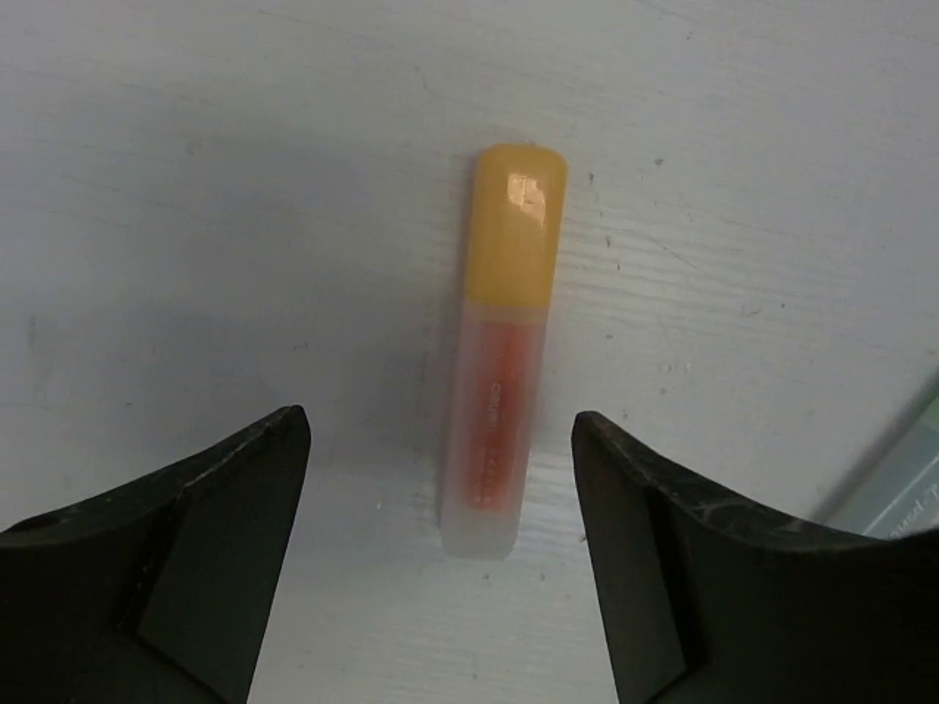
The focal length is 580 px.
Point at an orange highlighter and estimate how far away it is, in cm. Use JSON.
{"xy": [520, 176], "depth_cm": 14.5}
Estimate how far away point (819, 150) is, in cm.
16.7
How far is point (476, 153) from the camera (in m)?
0.159
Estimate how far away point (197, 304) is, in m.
0.162
